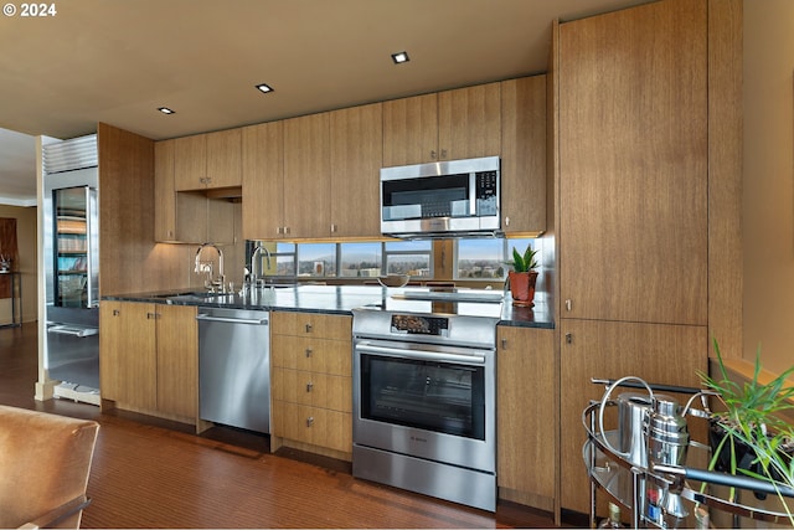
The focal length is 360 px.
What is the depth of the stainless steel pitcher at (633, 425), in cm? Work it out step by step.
Endpoints: (636, 393), (632, 463)
Real span ≈ 19.1 cm
Span in the image = √((636 − 632)² + (463 − 393)²) = 70 px
Depth = focal length × real span ÷ span in the image = 360 × 19.1 ÷ 70 = 98.2 cm
